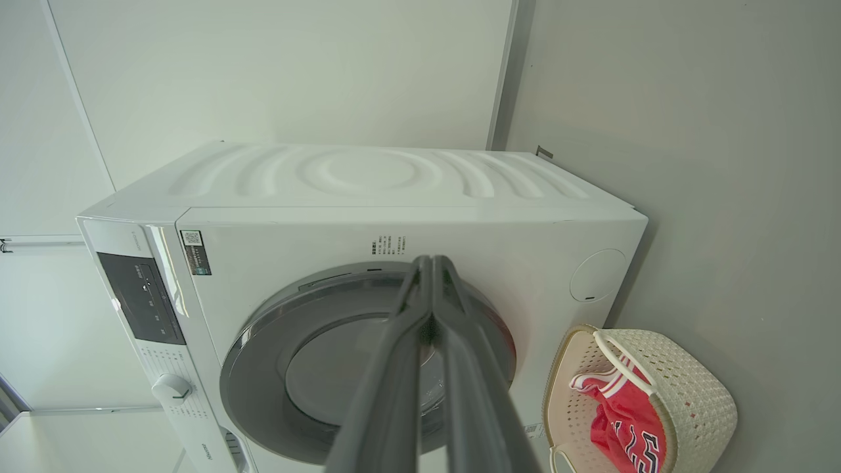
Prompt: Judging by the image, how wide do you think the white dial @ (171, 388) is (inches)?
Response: 2.0

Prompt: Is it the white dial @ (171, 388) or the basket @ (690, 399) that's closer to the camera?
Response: basket

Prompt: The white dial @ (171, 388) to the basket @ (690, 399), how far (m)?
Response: 0.717

